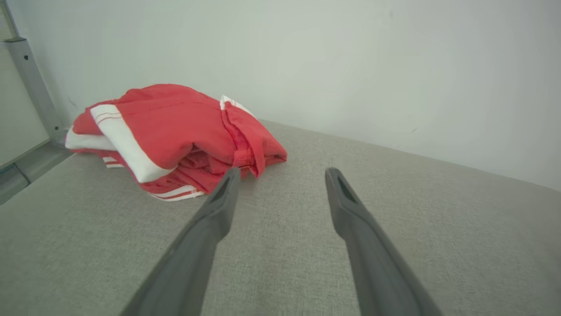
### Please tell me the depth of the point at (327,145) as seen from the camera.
The camera is 37.9 centimetres from the point at (327,145).

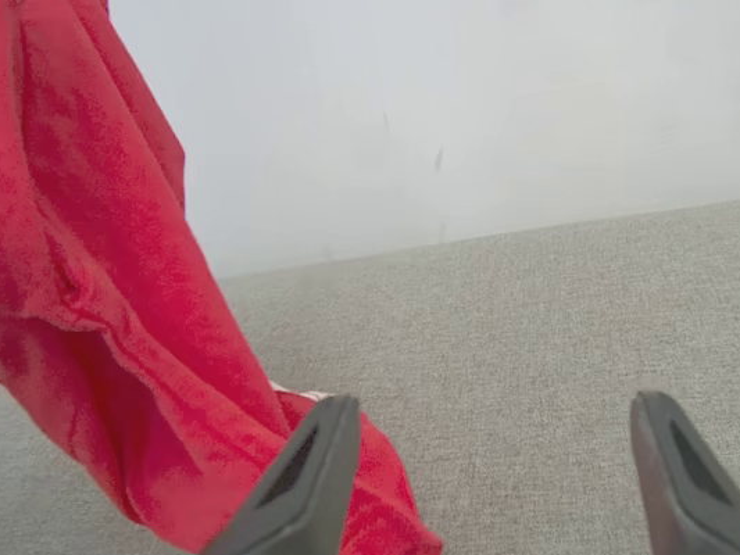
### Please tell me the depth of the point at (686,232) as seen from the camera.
The camera is 34.8 centimetres from the point at (686,232).

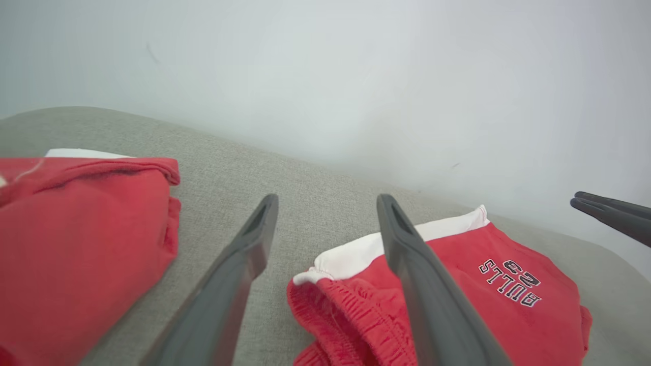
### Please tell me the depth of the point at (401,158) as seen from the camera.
The camera is 49.2 centimetres from the point at (401,158).

